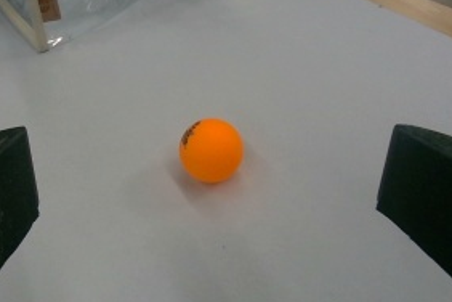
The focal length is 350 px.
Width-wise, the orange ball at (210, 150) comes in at 3.8 cm.
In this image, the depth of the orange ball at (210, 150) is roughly 20.5 cm.
